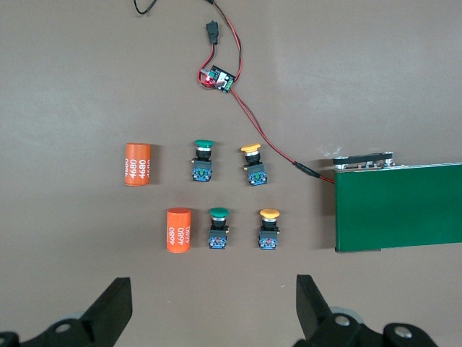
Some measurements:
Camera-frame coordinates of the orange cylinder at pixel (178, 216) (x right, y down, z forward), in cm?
[-10.5, 7.7, 54.0]

